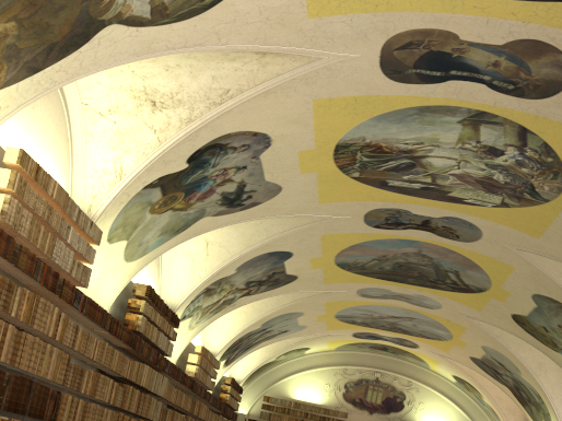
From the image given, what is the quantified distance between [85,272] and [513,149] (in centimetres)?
689

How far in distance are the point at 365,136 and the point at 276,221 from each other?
528cm

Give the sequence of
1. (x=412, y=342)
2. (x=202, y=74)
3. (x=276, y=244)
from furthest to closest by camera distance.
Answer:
(x=412, y=342) > (x=276, y=244) > (x=202, y=74)

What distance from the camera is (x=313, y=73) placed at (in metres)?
13.6

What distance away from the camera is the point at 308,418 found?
38.1 m

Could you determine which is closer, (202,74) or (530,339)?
(202,74)

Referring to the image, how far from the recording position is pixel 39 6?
32.0 ft

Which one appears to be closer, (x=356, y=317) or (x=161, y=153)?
(x=161, y=153)

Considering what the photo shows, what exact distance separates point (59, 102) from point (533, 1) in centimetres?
652

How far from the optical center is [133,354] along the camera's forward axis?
1923 centimetres

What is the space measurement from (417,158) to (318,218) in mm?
4195

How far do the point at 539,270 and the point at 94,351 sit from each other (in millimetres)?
10038

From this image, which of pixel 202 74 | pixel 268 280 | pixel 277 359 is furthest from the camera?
pixel 277 359

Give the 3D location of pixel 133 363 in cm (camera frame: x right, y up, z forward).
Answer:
(-281, -293, 1829)

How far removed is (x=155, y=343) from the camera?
19998 millimetres

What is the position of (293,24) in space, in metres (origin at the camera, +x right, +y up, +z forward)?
(0.14, 2.28, 12.17)

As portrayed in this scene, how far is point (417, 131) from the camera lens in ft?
51.7

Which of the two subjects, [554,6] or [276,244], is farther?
[276,244]

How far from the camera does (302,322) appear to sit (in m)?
32.3

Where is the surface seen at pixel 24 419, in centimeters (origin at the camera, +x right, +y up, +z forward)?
(-391, -319, 1436)

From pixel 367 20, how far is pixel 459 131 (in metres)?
3.85

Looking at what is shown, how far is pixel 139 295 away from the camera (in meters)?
18.6

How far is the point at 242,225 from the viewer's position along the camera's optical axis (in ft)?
69.4
